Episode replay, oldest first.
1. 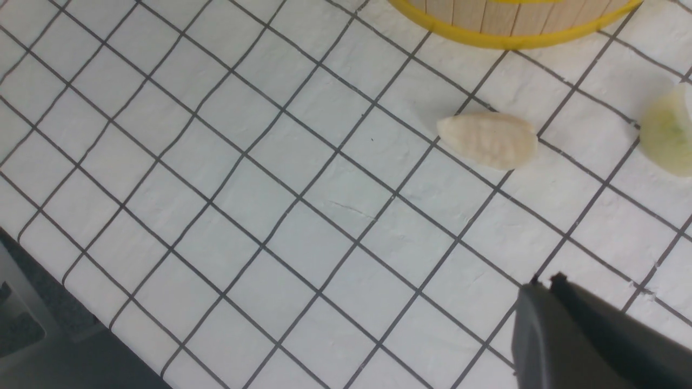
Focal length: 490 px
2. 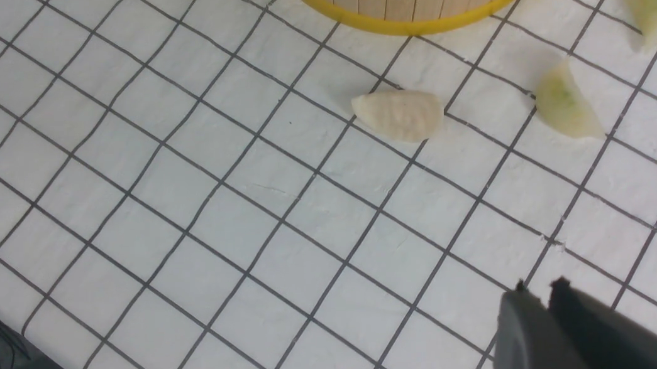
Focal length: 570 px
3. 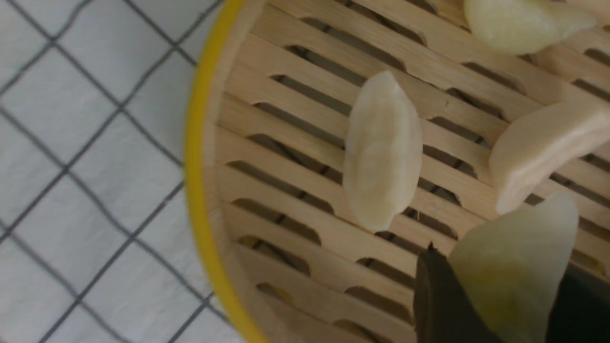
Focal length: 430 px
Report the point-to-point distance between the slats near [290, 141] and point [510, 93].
about 4.0 inches
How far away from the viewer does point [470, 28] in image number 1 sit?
about 12.0 inches
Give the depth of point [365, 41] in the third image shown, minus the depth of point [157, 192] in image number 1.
-5.7 inches
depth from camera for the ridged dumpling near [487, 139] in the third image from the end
about 11.5 inches
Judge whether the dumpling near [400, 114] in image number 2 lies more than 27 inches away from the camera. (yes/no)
no
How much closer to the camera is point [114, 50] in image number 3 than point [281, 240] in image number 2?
5.4 inches
